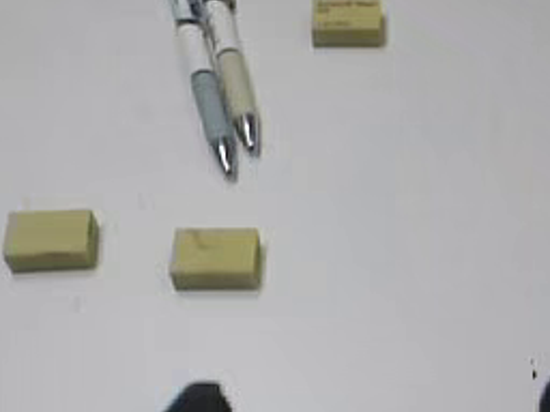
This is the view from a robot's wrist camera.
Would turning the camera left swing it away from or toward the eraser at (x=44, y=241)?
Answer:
toward
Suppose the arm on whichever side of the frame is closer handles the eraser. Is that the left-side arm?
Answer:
yes
